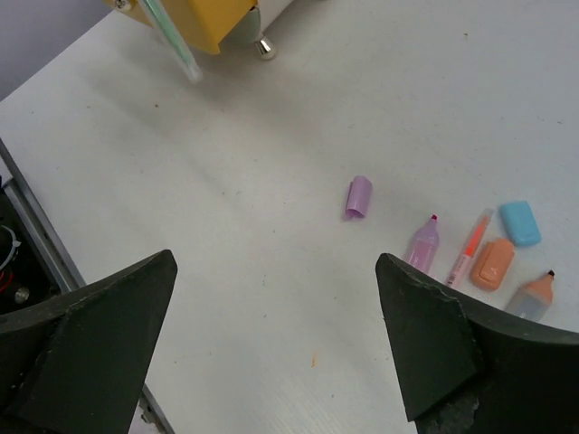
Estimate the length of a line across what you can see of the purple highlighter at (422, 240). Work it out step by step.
Physical span ~ 2.4 cm
Edges: (413, 237), (437, 247)
Span in pixels = sqrt((437 - 413)**2 + (247 - 237)**2) = 26 px
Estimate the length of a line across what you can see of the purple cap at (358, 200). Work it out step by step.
Physical span ~ 4.2 cm
Edges: (355, 216), (363, 177)
Span in pixels = sqrt((363 - 355)**2 + (216 - 177)**2) = 40 px
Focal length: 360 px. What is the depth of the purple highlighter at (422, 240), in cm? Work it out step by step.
Distance = focal length * physical span / span in pixels = 360 * 2.4 / 26 = 33.2 cm
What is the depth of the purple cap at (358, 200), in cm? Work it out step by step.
Distance = focal length * physical span / span in pixels = 360 * 4.2 / 40 = 37.8 cm
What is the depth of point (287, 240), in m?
0.376
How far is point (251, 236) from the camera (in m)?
0.387
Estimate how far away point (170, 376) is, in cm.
35.0
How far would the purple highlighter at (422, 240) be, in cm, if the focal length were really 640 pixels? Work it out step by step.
Distance = focal length * physical span / span in pixels = 640 * 2.4 / 26 = 59.1 cm
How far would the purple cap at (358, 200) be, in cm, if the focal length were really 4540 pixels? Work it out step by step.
Distance = focal length * physical span / span in pixels = 4540 * 4.2 / 40 = 476.7 cm
